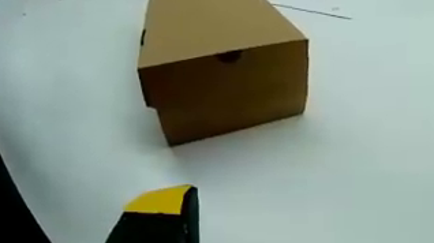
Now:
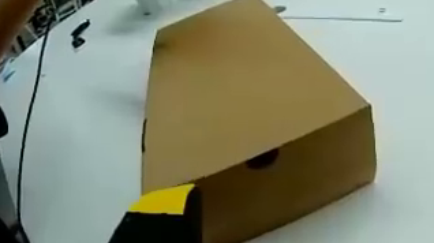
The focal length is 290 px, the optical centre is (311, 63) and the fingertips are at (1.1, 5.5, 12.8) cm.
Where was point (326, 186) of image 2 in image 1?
[270, 101]
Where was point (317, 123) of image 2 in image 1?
[270, 41]
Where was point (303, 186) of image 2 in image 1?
[251, 94]
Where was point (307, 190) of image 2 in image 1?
[254, 100]
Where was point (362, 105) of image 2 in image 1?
[301, 38]
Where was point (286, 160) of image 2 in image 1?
[242, 62]
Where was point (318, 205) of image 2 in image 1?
[259, 121]
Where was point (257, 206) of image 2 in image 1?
[211, 104]
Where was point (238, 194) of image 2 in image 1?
[204, 83]
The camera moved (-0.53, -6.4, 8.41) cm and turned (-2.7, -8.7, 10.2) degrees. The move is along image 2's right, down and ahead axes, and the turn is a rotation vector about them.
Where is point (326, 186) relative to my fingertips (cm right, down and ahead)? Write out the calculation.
Same point in image 1: (270, 101)
Lens distortion: too large to triangulate
Depth ~ 20.0 cm
Right of the camera ~ 1.1 cm
Down from the camera ~ 9.1 cm
From the fingertips = (right, down, depth) - fingertips = (1.1, 9.1, 20.0) - (1.1, 5.5, 12.8) = (0.0, 3.6, 7.2) cm
Between the fingers? no
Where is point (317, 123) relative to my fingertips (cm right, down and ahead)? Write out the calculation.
Same point in image 1: (270, 41)
Lens distortion: small
Without the rotation = (270, 41) rotated by (2.7, 8.7, -10.2) degrees = (310, 31)
Shift in y = 31 - 123 = -92 px
Pixels from centre = 31 - 63 = -32 px
Depth = (focal length * move down - pixels from centre * move ahead) / shift = (290 * (-6.4) - (-32) * 8.41) / (-92) = (-1856 - (-269.12)) / (-92) = -1586.88 / (-92) = 17.2 cm
Right of the camera = (x - centre x) * depth / focal length = (317 - 311) * 17.2 / 290 = 0.4 cm
Down from the camera = (y - centre y) * depth / focal length = (123 - 63) * 17.2 / 290 = 3.6 cm
From the fingertips = (right, down, depth) - fingertips = (0.4, 3.6, 17.2) - (1.1, 5.5, 12.8) = (-0.7, -1.9, 4.4) cm
Between the fingers? no
